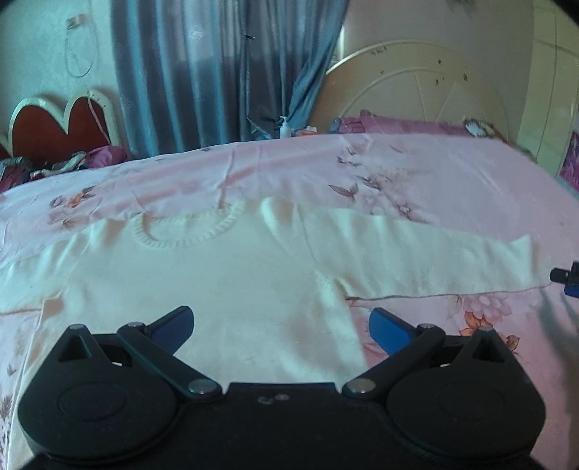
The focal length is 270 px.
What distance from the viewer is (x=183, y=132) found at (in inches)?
56.76

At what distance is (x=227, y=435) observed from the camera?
4.5 cm

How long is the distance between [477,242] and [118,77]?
1.762 m

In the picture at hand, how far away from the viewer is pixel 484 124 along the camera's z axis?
1.499m

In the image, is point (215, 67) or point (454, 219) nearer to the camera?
point (454, 219)

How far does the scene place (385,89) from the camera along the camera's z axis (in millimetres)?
1418

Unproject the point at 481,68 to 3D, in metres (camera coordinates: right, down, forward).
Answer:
(1.479, -1.329, 1.266)

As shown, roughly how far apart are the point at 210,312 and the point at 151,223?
0.650 feet

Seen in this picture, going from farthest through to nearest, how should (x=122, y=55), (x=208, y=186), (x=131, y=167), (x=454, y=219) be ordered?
(x=122, y=55) > (x=131, y=167) > (x=208, y=186) > (x=454, y=219)

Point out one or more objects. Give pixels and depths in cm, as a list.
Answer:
- pink floral bedsheet (452, 169): 47.8 cm
- cream rounded headboard (409, 80): 137.0 cm

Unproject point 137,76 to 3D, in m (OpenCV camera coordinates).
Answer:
(-0.833, -0.967, 1.137)

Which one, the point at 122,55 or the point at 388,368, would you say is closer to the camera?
the point at 388,368

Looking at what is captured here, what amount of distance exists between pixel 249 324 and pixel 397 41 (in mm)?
1816

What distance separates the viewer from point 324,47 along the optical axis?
120.7cm

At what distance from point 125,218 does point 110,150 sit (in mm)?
1398

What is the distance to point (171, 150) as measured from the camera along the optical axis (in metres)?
1.490

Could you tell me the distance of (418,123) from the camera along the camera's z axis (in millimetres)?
1529

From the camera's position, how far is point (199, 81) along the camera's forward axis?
1269mm
